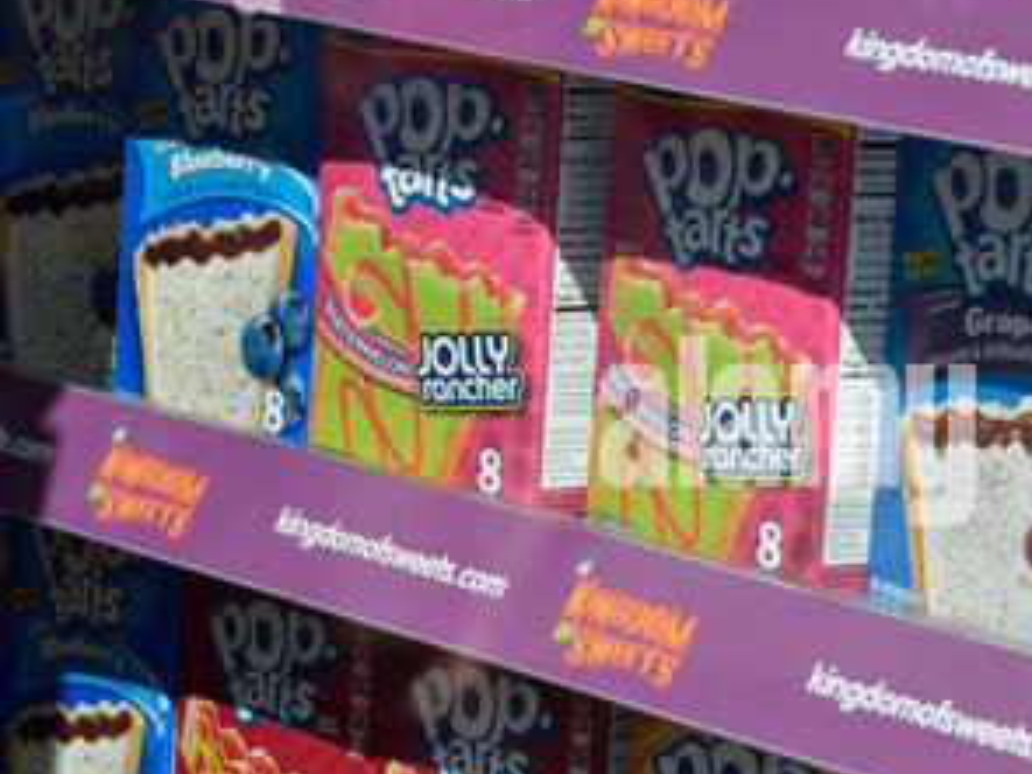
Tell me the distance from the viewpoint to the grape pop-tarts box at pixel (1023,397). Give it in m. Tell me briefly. Depth: 1.45 meters.
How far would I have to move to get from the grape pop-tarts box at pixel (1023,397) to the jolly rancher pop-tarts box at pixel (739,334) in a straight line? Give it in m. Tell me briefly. Approximately 0.14 meters.
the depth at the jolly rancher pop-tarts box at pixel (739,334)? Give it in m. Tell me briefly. Somewhere near 1.52 meters.
